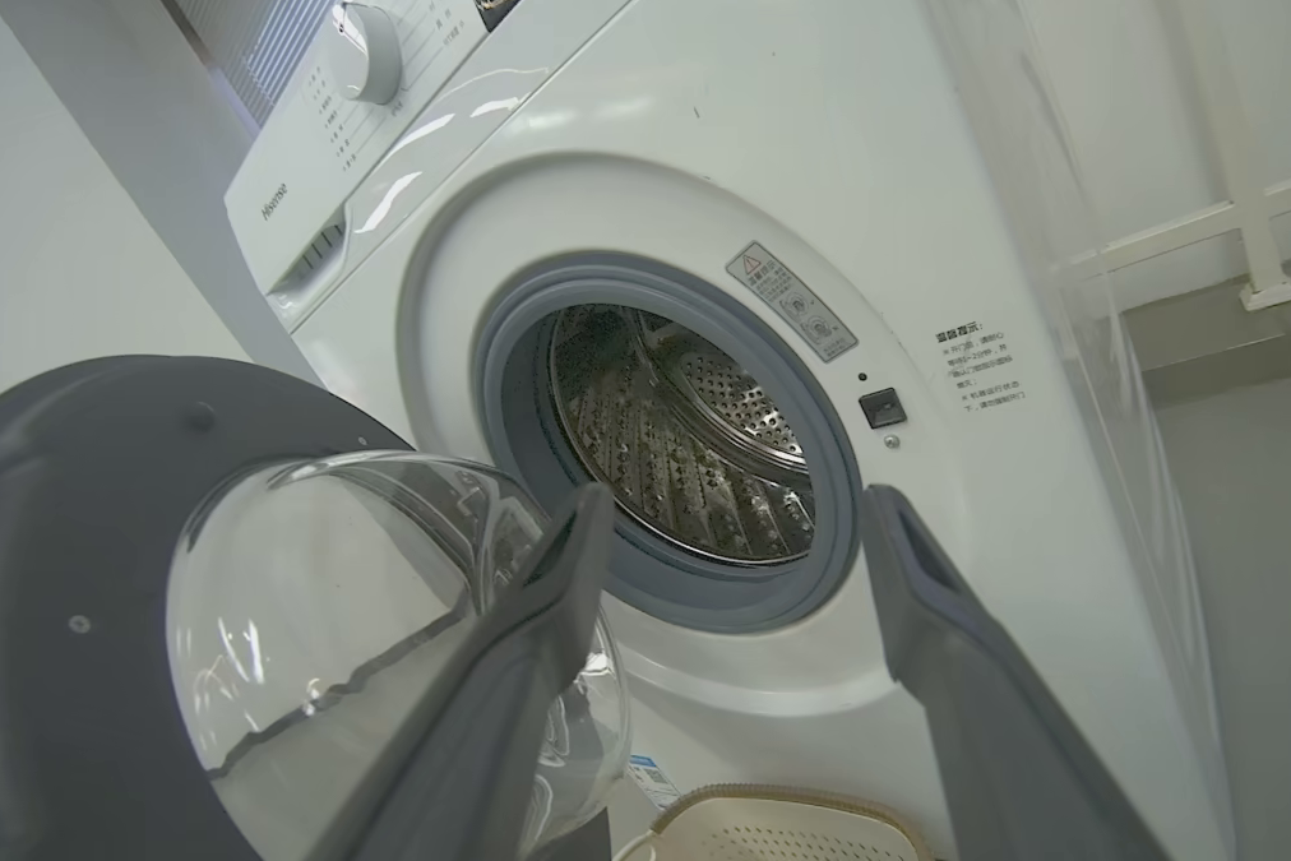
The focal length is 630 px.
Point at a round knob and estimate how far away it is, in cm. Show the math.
Pixel: (362, 46)
Edges: (360, 99), (369, 5)
Apparent size = √((369 − 360)² + (99 − 5)²) = 94 px
Real size ≈ 5.3 cm
Depth = focal length × real size / apparent size = 630 × 5.3 / 94 = 35.5 cm
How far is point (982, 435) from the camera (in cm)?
31.4
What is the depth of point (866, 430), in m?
0.359
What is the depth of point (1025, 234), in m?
0.274
